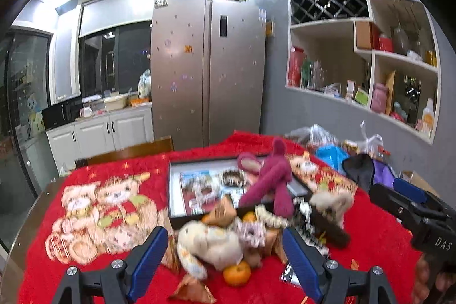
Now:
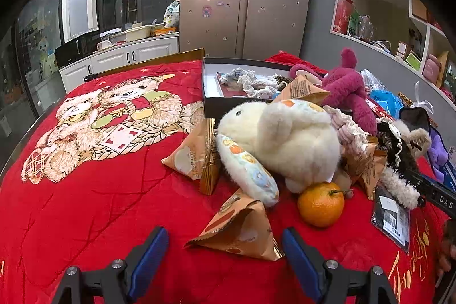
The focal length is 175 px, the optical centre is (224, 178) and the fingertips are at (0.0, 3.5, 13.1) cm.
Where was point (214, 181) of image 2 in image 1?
[178, 267]
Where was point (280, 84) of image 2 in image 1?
[226, 180]
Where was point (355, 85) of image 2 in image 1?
[278, 175]
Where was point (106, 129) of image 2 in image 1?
[110, 229]
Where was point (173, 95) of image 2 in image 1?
[150, 200]
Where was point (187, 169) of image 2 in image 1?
[164, 262]
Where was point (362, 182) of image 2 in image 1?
[275, 253]
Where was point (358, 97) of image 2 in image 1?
[283, 183]
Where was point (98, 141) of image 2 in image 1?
[107, 239]
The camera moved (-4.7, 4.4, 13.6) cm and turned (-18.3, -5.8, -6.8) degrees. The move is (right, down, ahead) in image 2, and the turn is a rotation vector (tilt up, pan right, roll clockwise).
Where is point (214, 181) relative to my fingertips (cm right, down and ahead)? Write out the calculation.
Match in image 1: (178, 267)
Lens distortion: too large to triangulate
Depth by eye ≈ 13.8 cm
Right of the camera = (x − centre x) × depth ÷ focal length = (214 − 224) × 13.8 ÷ 175 = -0.8 cm
Down from the camera = (y − centre y) × depth ÷ focal length = (181 − 178) × 13.8 ÷ 175 = 0.2 cm
Offset = (right, down, depth) − fingertips = (-0.8, 0.2, 13.8) − (0.0, 3.5, 13.1) = (-0.8, -3.3, 0.7) cm
Is that point where the fingertips would close? no
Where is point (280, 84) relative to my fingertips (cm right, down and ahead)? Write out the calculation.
Match in image 1: (226, 180)
Lens distortion: too large to triangulate
Depth by eye ≈ 26.3 cm
Right of the camera ≈ 9.9 cm
Down from the camera ≈ -16.6 cm
Offset = (right, down, depth) − fingertips = (9.9, -16.6, 26.3) − (0.0, 3.5, 13.1) = (9.9, -20.1, 13.2) cm
Is that point where the fingertips would close? no
